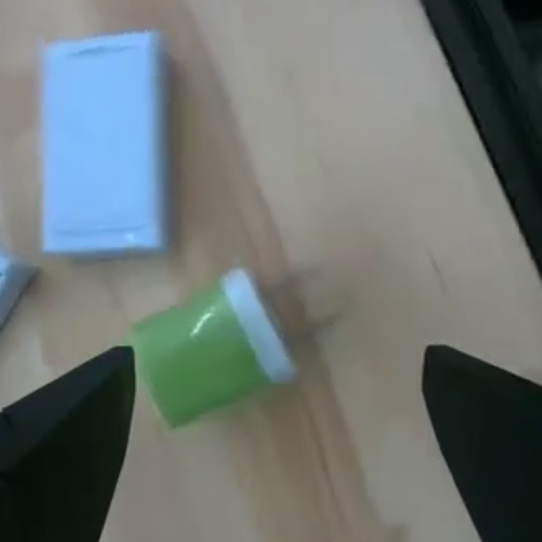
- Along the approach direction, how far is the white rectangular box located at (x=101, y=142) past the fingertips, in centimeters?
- 5.0 centimeters more.
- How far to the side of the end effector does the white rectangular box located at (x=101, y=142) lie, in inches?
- Maybe 1.8 inches left.
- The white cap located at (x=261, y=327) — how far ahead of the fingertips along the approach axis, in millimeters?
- 15 millimeters or so.
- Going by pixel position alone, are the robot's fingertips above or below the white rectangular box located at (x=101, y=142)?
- The robot's fingertips appear below the white rectangular box located at (x=101, y=142) in the frame.
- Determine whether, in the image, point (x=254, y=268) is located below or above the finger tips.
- Point (x=254, y=268) appears above the finger tips in the image.
